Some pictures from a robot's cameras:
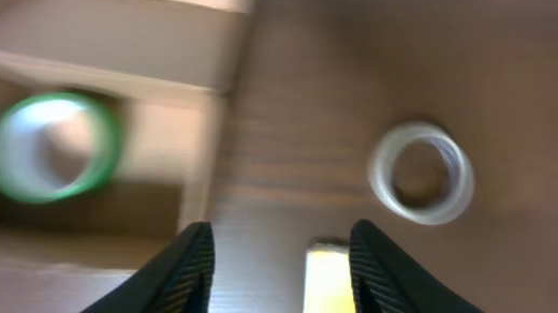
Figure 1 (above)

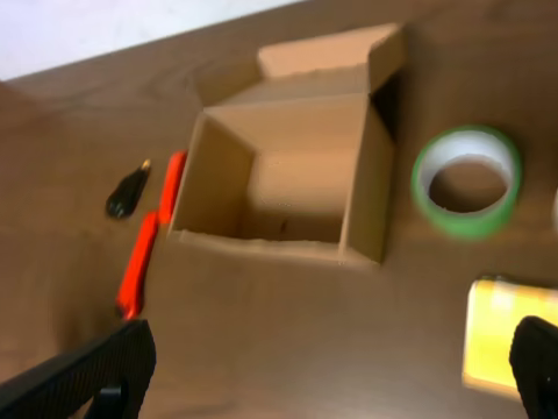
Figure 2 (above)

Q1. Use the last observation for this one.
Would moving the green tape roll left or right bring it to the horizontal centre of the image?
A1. left

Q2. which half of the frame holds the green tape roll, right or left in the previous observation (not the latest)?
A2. left

